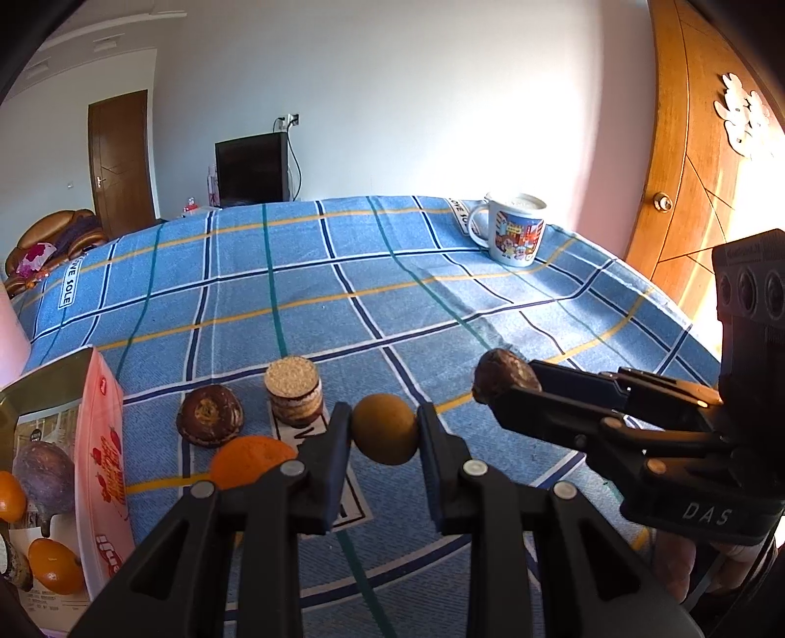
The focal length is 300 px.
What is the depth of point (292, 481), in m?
0.071
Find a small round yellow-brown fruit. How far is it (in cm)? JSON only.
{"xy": [384, 428], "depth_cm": 10.4}
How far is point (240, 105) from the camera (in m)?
1.439
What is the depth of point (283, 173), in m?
1.327
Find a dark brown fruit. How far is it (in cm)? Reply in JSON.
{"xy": [500, 376], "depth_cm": 11.8}
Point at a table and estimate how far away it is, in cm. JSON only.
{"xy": [343, 275], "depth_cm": 33.1}
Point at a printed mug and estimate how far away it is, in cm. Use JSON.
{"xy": [515, 228], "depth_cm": 36.4}
